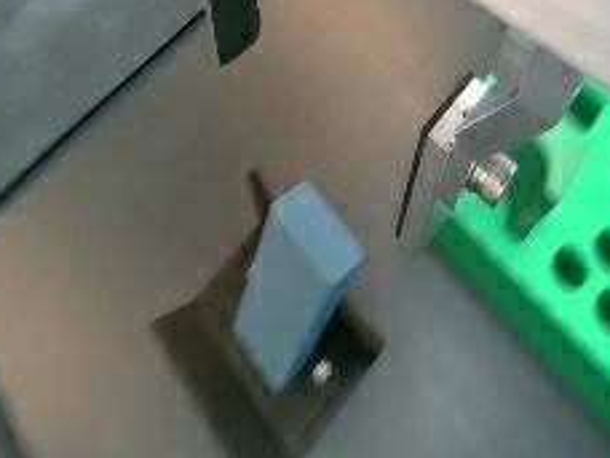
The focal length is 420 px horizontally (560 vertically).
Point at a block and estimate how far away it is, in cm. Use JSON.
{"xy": [306, 258], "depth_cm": 22.4}
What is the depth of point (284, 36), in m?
0.401
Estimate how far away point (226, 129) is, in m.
0.374
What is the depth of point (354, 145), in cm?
36.4
